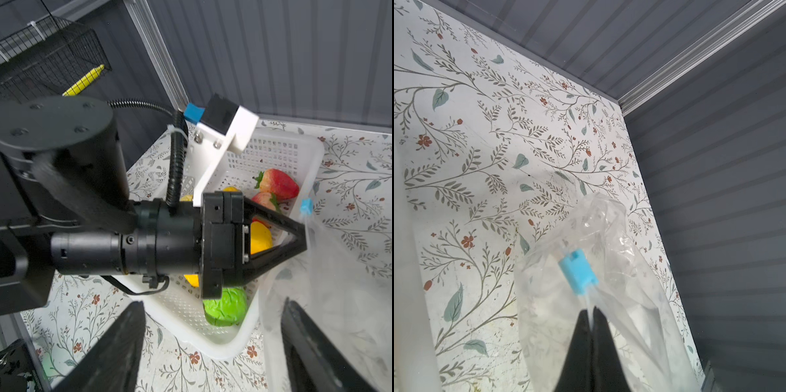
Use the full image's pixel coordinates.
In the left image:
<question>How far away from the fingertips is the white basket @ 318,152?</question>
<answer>34.3 cm</answer>
